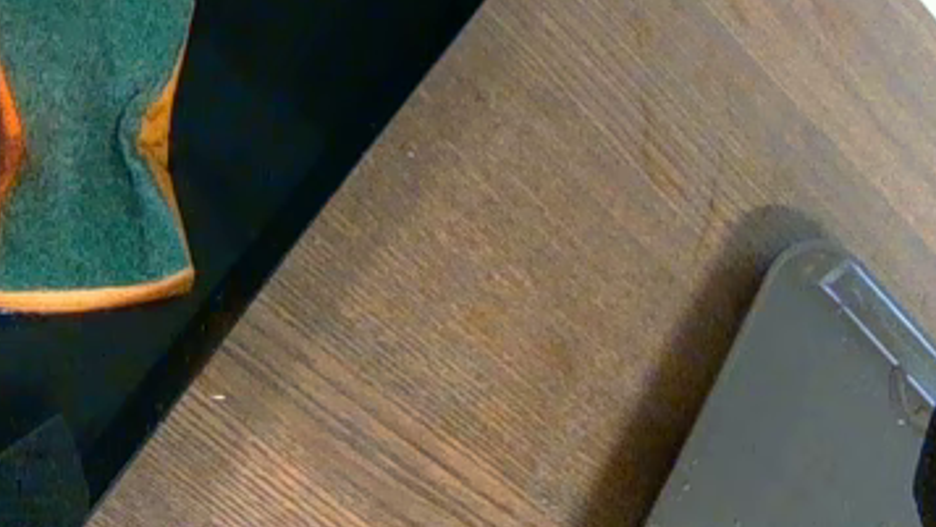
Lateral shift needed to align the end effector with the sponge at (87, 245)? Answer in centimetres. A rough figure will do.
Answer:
Left: 11 centimetres.
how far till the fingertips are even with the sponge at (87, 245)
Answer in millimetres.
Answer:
127 millimetres.
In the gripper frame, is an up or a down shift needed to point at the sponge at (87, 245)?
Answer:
Down.
